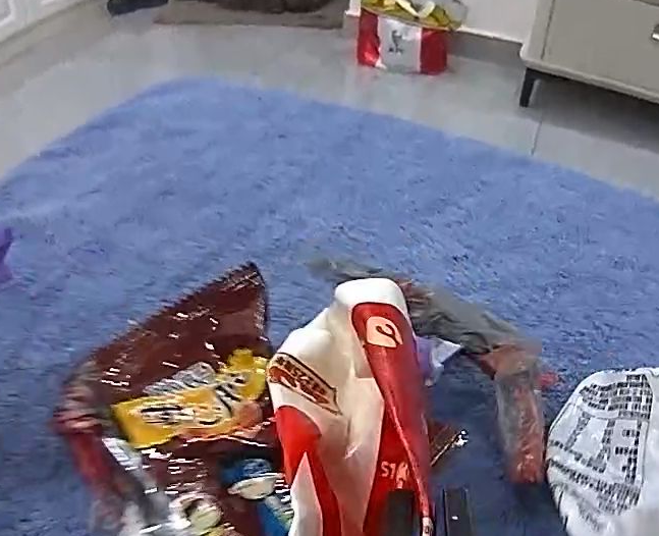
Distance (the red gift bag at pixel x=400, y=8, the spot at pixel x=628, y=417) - 64.9 inches.
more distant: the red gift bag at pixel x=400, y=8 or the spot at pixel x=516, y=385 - The red gift bag at pixel x=400, y=8.
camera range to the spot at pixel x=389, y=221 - 13.5 inches.
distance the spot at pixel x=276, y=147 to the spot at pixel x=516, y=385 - 9.8 inches.
